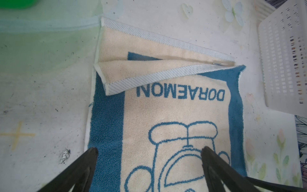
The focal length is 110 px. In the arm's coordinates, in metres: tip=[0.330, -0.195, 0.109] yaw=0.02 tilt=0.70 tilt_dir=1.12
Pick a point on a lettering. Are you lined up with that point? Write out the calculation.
Lettering: at (147, 90)
Spot straight below the gripper: (128, 133)
Error right in the image ≈ 0.032 m
Error up in the image ≈ 0.068 m
Image right, in the arm's axes = (cos(yaw), sin(yaw)) = (cos(0.02), sin(0.02)) = (1.000, 0.020)
Image up, in the arm's axes = (-sin(yaw), cos(yaw)) = (-0.020, 1.000)
Move = error right × image right + error up × image up = 0.032 × (1.000, 0.020) + 0.068 × (-0.020, 1.000) = (0.031, 0.069) m
New position = tip + move = (0.330, -0.195) + (0.031, 0.069) = (0.361, -0.126) m
Distance to move = √(0.031² + 0.069²) = 0.076 m
Lined up (within 0.02 m)? 0.076 ≥ 0.02, so no
